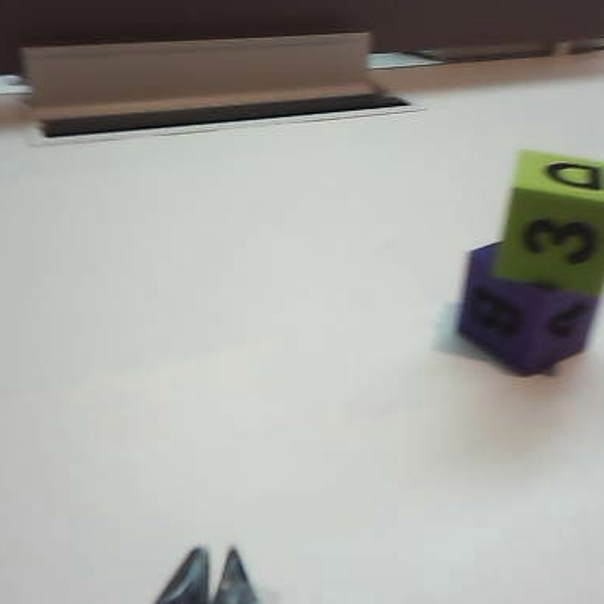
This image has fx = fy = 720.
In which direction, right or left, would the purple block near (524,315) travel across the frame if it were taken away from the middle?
right

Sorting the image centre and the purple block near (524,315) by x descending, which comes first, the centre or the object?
the object

